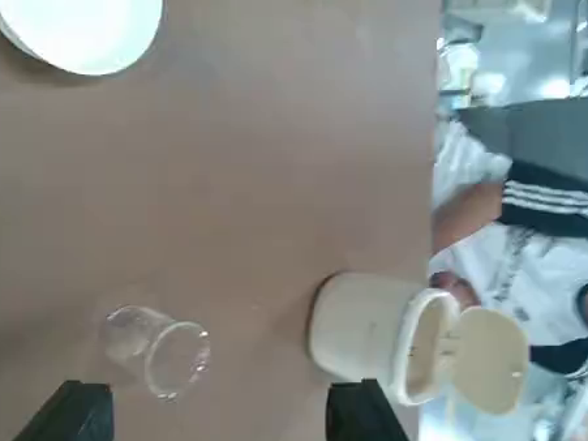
Let me know how far beyond the point at (257, 18) the point at (575, 34) sits along the viewing direction. Answer in inches. Return JSON. -> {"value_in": 150.6}
Let me know how far beyond the point at (343, 209) the striped sleeve @ (573, 202) sits along the viewing direction. Answer in inches. Return JSON. -> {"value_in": 18.8}
Let me know how far beyond the point at (383, 334) the point at (513, 89) sits along the viewing direction. Answer in inches. Return JSON. -> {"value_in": 111.9}
